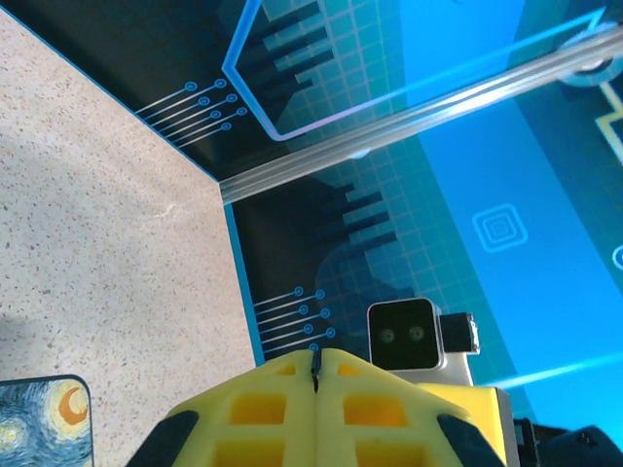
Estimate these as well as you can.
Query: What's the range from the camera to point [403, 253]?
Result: It's about 70.7 cm away.
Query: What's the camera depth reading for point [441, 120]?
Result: About 75.3 cm from the camera.
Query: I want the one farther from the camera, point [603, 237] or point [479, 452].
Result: That's point [603, 237].
